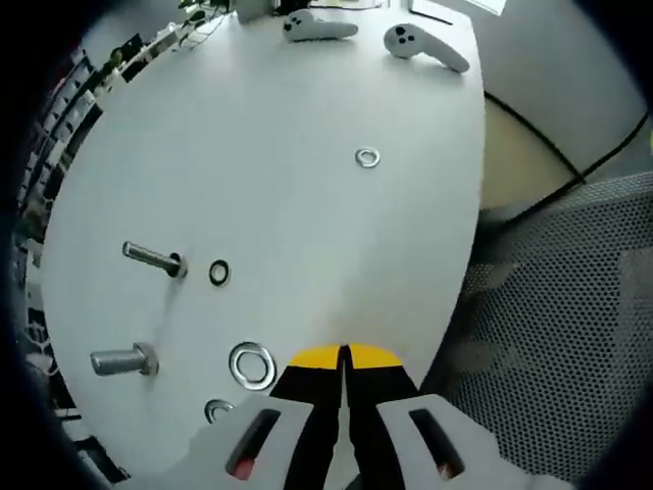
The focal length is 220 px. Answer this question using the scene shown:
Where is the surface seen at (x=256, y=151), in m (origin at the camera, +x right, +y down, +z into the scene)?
(-0.074, -0.086, 0.167)

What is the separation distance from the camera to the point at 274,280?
0.141 metres

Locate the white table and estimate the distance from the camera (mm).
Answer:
(306, 204), 154 mm

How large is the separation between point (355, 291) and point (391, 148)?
0.121m

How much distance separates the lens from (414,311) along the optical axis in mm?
135

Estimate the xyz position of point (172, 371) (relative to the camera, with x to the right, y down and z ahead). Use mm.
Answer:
(-142, 104, 120)

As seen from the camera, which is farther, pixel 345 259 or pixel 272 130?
pixel 272 130

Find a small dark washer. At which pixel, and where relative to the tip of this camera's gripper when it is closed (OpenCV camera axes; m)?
[218,273], offset (-0.087, -0.033, 0.017)

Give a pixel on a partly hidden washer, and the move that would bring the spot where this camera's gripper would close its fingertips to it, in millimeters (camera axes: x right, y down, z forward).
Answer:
[217, 410], offset (-93, 76, -11)

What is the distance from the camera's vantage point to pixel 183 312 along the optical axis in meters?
0.134

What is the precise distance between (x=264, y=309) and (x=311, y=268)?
0.043m

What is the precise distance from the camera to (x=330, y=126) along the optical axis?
173mm

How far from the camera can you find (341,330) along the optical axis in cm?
13.3

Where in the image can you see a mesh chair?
[571, 327]

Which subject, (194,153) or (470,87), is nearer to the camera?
(194,153)

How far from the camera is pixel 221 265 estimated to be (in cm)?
14.3

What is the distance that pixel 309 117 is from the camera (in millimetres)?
176

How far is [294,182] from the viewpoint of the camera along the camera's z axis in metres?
0.159

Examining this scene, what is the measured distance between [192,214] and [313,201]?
0.109 meters

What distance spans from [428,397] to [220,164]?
218mm

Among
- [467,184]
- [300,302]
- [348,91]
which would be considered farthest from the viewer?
[348,91]

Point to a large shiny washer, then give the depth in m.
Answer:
[252, 364], 0.126 m

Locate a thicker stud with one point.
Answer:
(122, 360)
